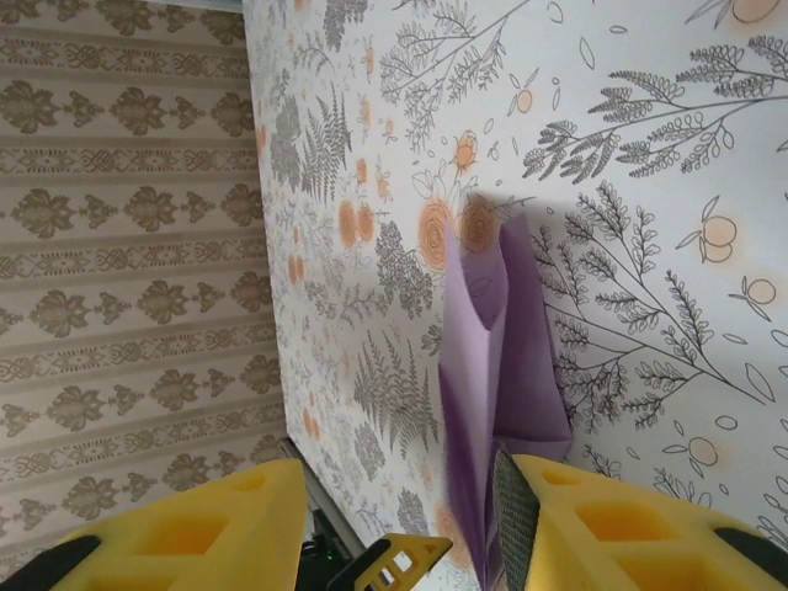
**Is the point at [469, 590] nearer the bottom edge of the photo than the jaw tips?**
yes

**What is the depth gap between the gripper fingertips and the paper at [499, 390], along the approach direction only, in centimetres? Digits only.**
12.8

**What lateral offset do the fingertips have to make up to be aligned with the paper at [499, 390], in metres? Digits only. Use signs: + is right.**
0.051

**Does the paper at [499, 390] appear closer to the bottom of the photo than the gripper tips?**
no

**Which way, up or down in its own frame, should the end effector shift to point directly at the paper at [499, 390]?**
down

